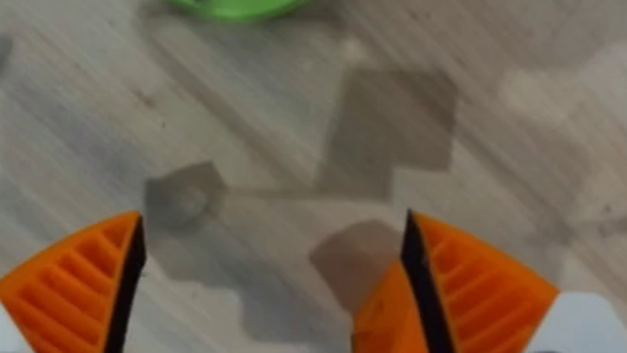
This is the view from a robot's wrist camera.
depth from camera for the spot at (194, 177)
0.263 meters.
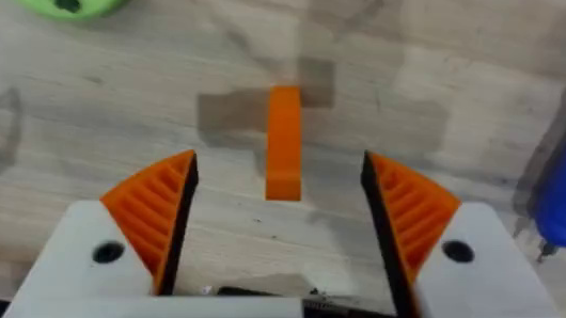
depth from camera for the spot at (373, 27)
0.263 meters.
